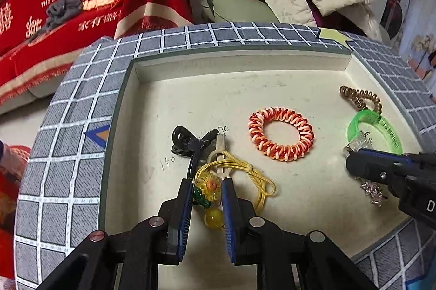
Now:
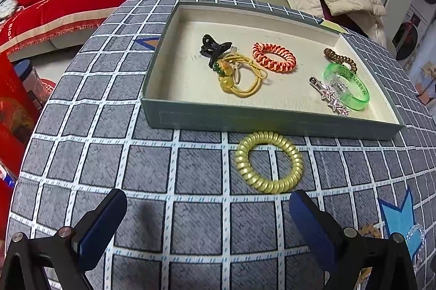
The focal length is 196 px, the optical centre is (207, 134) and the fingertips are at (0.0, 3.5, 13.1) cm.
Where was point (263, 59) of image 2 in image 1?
[268, 148]
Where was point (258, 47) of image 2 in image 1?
[257, 123]
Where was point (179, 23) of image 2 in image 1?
[138, 90]
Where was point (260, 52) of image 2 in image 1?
[261, 135]
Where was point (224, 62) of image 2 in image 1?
[208, 177]
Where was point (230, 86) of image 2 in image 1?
[221, 224]
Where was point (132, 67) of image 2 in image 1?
[88, 190]
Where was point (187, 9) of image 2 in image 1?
[146, 66]
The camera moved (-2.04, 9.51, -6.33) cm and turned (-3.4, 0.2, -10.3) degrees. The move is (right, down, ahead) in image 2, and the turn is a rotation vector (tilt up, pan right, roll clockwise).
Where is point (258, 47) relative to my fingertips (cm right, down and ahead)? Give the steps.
In image 1: (257, 123)
Lens distortion: too large to triangulate
Depth by eye ~ 21.7 cm
Right of the camera ~ 6.2 cm
Down from the camera ~ -10.6 cm
Offset = (right, down, depth) - fingertips = (6.2, -10.6, 21.7) - (0.0, 3.5, 13.1) = (6.2, -14.1, 8.6) cm
If I closed now, would that point be between the fingertips? no
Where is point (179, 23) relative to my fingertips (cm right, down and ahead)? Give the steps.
In image 1: (138, 90)
Lens distortion: too large to triangulate
Depth by eye ~ 25.0 cm
Right of the camera ~ -4.2 cm
Down from the camera ~ -16.2 cm
Offset = (right, down, depth) - fingertips = (-4.2, -16.2, 25.0) - (0.0, 3.5, 13.1) = (-4.2, -19.7, 11.9) cm
If I closed now, would that point be between the fingertips? no
